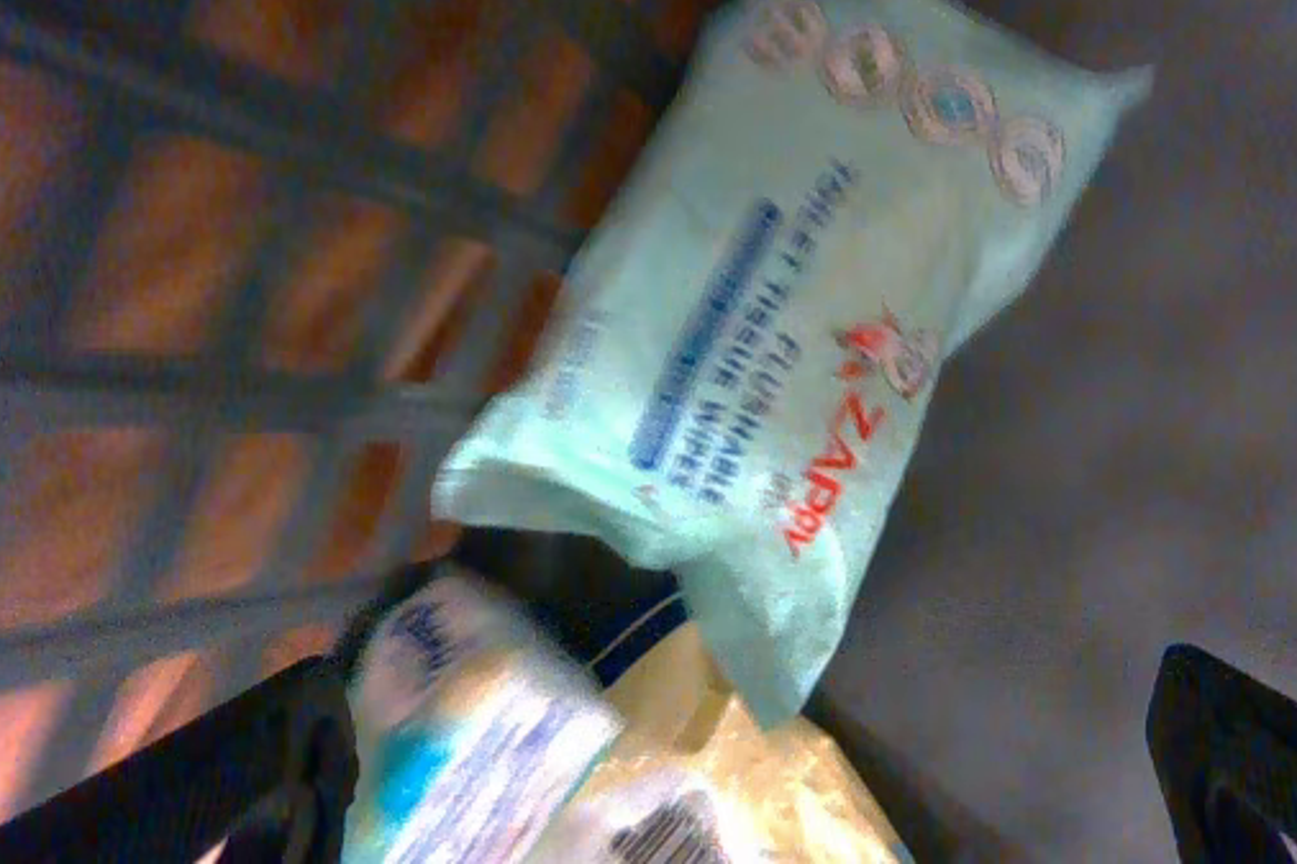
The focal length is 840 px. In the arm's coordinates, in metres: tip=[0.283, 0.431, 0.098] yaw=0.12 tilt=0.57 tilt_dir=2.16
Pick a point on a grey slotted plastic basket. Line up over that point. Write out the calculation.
Grey slotted plastic basket: pixel (90, 29)
Spot straight below the gripper: (823, 621)
Error right in the picture ≈ -0.055 m
Error up in the picture ≈ 0.067 m
Picture right, in the arm's axes = (cos(yaw), sin(yaw)) = (cos(0.12), sin(0.12)) = (0.993, 0.120)
Picture up, in the arm's axes = (-sin(yaw), cos(yaw)) = (-0.120, 0.993)
Move = error right * picture right + error up * picture up = -0.055 * (0.993, 0.120) + 0.067 * (-0.120, 0.993) = (-0.063, 0.060) m
Target = tip + move = (0.283, 0.431) + (-0.063, 0.060) = (0.220, 0.491) m
Distance to move = sqrt((-0.063)^2 + 0.060^2) = 0.087 m
Already lined up (within 0.02 m)? 0.087 >= 0.02, so no
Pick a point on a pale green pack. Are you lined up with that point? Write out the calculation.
Pale green pack: pixel (831, 224)
Spot straight below the gripper: (823, 621)
Error right in the picture ≈ 0.003 m
Error up in the picture ≈ 0.063 m
Picture right, in the arm's axes = (cos(yaw), sin(yaw)) = (cos(0.12), sin(0.12)) = (0.993, 0.120)
Picture up, in the arm's axes = (-sin(yaw), cos(yaw)) = (-0.120, 0.993)
Move = error right * picture right + error up * picture up = 0.003 * (0.993, 0.120) + 0.063 * (-0.120, 0.993) = (-0.005, 0.063) m
Target = tip + move = (0.283, 0.431) + (-0.005, 0.063) = (0.278, 0.494) m
Distance to move = sqrt((-0.005)^2 + 0.063^2) = 0.063 m
Lined up (within 0.02 m)? 0.063 >= 0.02, so no
